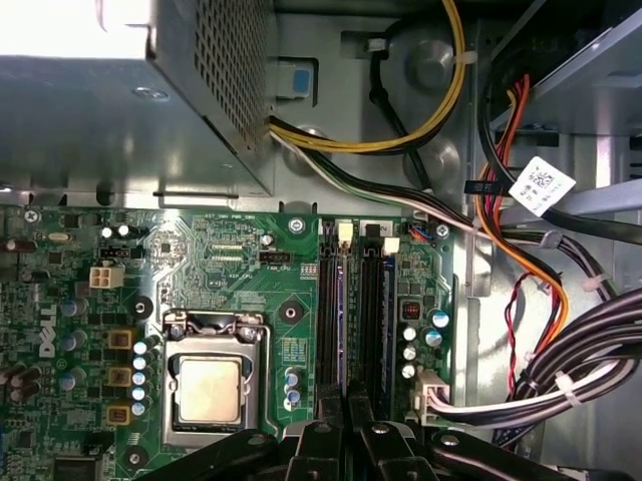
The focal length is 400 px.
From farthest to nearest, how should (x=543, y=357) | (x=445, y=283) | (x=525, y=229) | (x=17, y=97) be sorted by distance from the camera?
(x=445, y=283) → (x=525, y=229) → (x=543, y=357) → (x=17, y=97)

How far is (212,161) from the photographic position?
12.6 cm

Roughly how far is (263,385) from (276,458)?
0.326 ft

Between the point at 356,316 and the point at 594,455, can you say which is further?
the point at 594,455

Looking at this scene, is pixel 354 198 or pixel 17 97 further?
pixel 354 198

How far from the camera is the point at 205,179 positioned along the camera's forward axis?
0.161 meters

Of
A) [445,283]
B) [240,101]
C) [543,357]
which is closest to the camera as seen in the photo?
[240,101]

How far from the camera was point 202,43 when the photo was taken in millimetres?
82

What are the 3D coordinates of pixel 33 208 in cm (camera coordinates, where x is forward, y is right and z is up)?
(19.7, -14.3, 1.8)

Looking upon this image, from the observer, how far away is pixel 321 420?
11.7cm

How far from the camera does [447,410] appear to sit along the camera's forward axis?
16.0 centimetres

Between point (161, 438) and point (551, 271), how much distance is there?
0.664 ft

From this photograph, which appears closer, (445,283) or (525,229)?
(525,229)

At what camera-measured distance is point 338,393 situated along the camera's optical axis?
14.8 centimetres

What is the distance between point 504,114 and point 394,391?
0.461 ft

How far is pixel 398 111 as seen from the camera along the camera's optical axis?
0.210 meters

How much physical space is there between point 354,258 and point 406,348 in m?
0.049

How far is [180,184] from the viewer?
176 millimetres

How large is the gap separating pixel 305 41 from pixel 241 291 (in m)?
0.135

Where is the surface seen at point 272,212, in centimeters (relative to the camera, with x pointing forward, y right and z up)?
(19.9, -2.3, 1.6)

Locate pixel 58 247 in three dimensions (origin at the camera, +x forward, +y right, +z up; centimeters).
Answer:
(19.7, -13.0, -0.1)

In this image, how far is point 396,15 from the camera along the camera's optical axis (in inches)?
8.16

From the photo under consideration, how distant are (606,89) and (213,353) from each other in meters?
0.200
